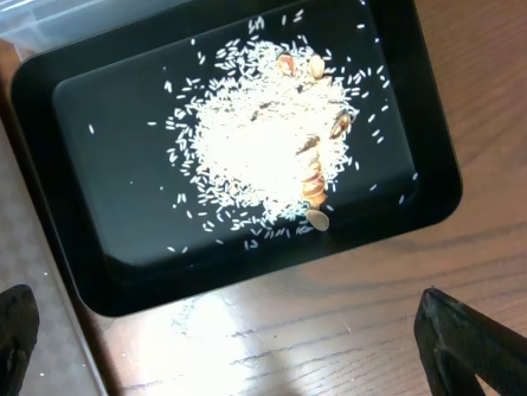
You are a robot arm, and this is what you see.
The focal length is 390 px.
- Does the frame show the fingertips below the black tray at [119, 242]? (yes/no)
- yes
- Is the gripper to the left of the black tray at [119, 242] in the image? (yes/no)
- no
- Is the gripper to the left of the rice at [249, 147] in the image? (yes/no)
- yes
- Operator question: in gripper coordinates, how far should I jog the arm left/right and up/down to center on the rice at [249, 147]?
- right: 20 millimeters / down: 27 millimeters
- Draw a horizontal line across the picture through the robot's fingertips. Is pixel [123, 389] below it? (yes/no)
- yes
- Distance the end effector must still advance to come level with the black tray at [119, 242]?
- 184 millimeters
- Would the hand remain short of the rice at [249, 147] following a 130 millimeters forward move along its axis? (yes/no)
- yes
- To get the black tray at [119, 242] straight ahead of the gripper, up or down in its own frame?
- down
